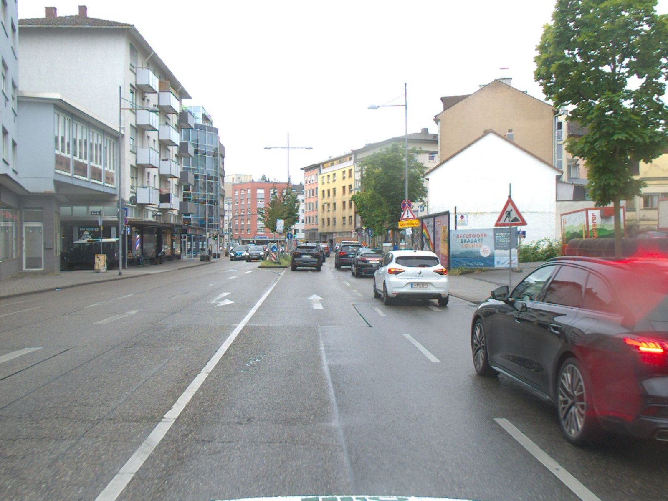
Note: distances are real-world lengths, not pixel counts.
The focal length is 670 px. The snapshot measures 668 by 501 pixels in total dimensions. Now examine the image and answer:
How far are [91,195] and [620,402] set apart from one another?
46081mm

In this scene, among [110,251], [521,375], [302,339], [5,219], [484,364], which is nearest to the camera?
[521,375]

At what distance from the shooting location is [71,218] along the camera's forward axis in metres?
47.0

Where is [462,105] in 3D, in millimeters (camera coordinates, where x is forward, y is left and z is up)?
(64073, -12143, 13074)

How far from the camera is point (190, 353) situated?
9396mm

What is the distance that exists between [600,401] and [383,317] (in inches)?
391

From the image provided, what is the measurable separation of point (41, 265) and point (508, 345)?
32.9 m

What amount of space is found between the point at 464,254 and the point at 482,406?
1062 inches

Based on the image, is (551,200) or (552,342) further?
(551,200)

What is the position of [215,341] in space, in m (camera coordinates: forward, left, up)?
(10.56, 1.86, -1.37)

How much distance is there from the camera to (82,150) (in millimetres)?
39968

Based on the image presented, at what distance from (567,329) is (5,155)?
30007 millimetres

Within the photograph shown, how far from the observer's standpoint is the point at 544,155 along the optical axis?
62.2 metres

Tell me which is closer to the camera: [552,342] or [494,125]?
[552,342]

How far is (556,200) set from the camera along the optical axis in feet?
178

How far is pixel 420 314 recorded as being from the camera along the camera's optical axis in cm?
1755

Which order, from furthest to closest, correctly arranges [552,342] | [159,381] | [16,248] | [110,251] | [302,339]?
[110,251] → [16,248] → [302,339] → [159,381] → [552,342]

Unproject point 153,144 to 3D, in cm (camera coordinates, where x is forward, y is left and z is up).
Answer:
(5525, 1492, 830)

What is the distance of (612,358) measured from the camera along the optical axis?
4.85 meters

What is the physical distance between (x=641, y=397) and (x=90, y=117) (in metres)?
39.4

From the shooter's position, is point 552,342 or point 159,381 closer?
point 552,342

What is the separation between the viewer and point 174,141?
192 feet

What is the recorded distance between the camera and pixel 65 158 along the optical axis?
1455 inches
